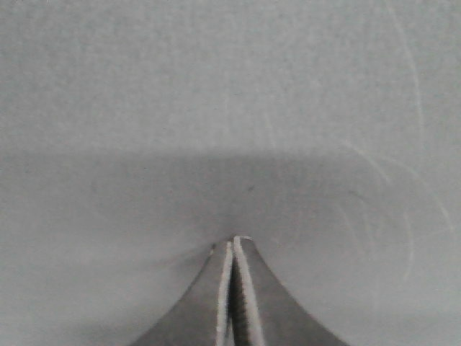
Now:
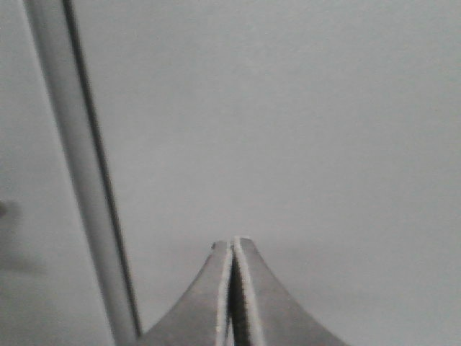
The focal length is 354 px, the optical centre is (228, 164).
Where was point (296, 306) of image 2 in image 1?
on the gripper
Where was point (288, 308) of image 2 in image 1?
on the gripper
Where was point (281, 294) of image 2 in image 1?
on the gripper
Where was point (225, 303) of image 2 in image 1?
on the gripper
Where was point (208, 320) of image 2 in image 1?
on the gripper
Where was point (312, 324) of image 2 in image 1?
on the gripper
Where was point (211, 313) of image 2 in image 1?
on the gripper
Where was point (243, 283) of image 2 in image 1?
on the gripper
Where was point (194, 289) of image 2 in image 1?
on the gripper
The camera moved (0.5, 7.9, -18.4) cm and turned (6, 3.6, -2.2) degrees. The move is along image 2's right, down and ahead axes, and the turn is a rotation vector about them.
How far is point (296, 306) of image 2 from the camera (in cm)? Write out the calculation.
Same point in image 1: it moves with the camera, so can't triangulate
Depth by eye ≈ 7.6 cm
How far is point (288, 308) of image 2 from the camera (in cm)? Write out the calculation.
Same point in image 1: it moves with the camera, so can't triangulate
Depth by eye ≈ 7.4 cm
